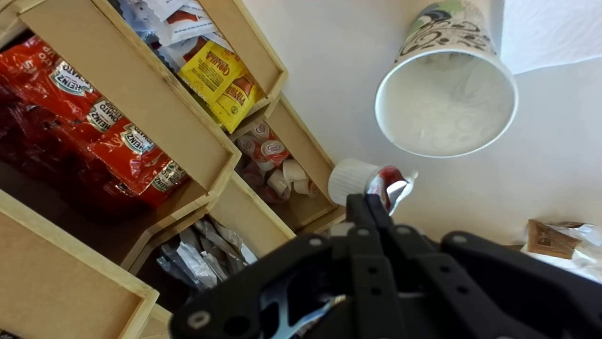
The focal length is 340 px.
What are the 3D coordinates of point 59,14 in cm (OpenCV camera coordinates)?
(-14.7, -9.5, 20.9)

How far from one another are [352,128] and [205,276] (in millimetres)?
238

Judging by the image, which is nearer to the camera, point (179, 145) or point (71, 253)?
point (71, 253)

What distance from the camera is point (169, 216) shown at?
285mm

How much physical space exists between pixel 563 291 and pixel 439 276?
3.4 centimetres

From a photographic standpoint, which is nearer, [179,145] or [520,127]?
[179,145]

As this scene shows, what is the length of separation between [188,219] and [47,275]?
0.125 m

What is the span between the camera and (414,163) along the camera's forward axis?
0.437 m

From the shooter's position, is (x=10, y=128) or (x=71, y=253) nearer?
(x=71, y=253)

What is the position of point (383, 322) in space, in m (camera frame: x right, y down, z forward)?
(0.017, 0.033, 0.075)

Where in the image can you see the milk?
(350, 181)

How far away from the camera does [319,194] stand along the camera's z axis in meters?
0.492

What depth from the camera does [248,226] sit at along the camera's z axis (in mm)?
337

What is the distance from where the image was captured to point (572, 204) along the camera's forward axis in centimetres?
41.0

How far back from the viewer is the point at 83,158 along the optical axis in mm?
270

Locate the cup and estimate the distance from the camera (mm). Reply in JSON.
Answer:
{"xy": [444, 38], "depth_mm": 217}

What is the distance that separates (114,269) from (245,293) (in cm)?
15.2

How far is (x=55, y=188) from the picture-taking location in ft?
1.027

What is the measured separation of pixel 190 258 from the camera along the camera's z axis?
313 millimetres
